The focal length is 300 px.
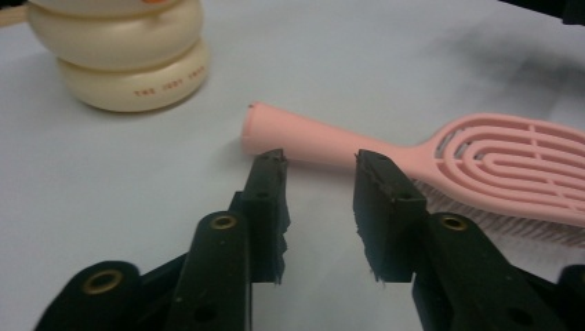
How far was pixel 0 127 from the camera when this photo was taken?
0.191m

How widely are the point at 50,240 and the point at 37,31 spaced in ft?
0.397

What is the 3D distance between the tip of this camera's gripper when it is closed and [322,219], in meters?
0.056

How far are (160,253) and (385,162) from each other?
0.114 metres

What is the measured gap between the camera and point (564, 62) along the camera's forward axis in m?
0.315

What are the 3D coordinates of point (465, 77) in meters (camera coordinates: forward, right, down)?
(0.277, 0.161, -0.082)

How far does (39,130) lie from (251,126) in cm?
14.5

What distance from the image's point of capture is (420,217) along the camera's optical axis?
75mm

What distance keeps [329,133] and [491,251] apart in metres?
0.113

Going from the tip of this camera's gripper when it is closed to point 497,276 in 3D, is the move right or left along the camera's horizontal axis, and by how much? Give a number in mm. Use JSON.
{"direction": "right", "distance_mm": 29}

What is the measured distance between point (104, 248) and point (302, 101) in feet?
0.530

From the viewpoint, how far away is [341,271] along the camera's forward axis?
14.6 centimetres

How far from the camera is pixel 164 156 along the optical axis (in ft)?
0.610

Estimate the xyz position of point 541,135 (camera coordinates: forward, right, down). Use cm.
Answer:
(17.1, 14.3, -1.7)

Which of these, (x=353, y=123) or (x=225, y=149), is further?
(x=353, y=123)

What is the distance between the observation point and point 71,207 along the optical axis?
15.8 centimetres

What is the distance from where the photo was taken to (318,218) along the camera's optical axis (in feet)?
0.542

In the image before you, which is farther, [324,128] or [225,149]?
[225,149]

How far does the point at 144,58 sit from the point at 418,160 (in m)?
0.171

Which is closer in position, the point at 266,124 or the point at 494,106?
the point at 266,124

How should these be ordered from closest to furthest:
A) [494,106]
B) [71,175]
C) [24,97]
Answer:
1. [71,175]
2. [24,97]
3. [494,106]

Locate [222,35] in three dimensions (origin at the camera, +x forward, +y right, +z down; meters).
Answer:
(0.295, -0.069, -0.130)

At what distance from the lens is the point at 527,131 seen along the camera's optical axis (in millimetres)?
172

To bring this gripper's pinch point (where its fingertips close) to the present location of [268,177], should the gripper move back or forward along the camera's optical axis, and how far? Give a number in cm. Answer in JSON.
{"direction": "back", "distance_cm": 2.5}

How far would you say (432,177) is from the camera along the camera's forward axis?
0.160 metres

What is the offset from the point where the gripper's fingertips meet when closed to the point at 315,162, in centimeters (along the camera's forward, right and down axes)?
(5.9, 0.3, -1.0)

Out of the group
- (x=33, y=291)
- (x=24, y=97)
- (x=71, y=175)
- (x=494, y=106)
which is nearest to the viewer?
(x=33, y=291)
